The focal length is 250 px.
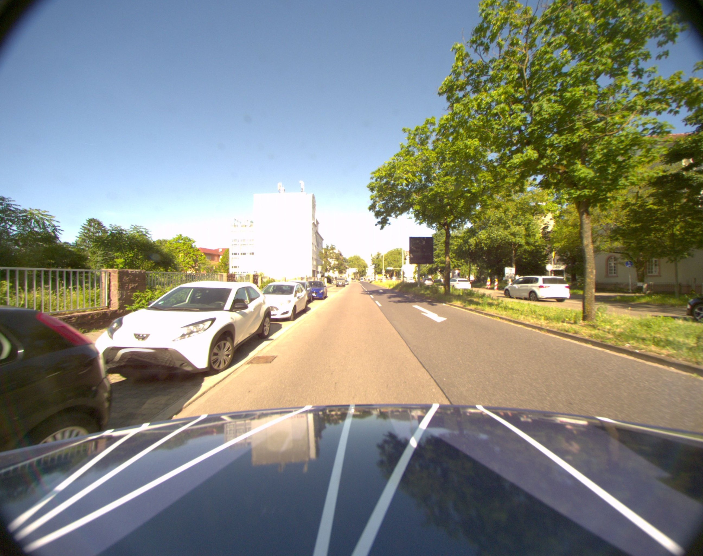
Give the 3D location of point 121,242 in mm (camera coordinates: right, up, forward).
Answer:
(-15892, 2654, 16985)

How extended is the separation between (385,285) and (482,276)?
37.6m

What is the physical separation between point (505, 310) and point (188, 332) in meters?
10.4

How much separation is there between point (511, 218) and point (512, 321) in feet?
112

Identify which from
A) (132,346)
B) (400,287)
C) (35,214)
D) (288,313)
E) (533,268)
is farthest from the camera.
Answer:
(533,268)

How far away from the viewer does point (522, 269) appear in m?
43.7

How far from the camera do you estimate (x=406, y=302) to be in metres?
15.8

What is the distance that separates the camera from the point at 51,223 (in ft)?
54.4

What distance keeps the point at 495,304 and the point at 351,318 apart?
7251 millimetres

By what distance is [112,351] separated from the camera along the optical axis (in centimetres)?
339

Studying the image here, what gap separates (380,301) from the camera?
55.4 feet

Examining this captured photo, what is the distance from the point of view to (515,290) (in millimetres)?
17041

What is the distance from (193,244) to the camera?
213ft

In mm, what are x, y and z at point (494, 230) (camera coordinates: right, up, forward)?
(20228, 7149, 35271)

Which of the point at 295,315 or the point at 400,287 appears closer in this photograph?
the point at 295,315

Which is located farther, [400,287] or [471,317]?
[400,287]

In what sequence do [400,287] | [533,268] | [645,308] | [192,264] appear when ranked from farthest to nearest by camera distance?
[192,264] → [533,268] → [400,287] → [645,308]

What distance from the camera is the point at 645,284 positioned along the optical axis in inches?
831

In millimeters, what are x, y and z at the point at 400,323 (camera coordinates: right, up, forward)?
(1683, -1524, 8764)

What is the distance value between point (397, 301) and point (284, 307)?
944 centimetres

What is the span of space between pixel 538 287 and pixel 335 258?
54.9m

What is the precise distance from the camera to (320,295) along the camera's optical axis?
61.2ft

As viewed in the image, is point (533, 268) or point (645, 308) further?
point (533, 268)
